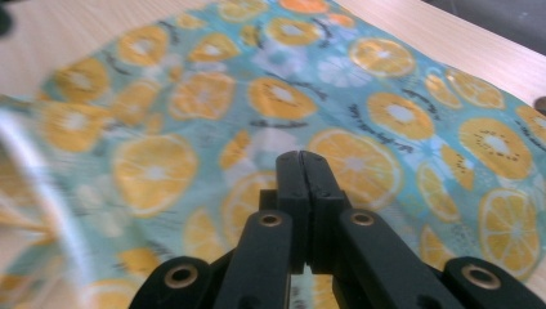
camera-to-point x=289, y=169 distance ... 0.094 m
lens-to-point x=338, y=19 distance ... 0.338 m
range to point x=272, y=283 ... 0.050 m
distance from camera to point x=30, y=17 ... 0.362 m
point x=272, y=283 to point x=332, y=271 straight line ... 0.034 m
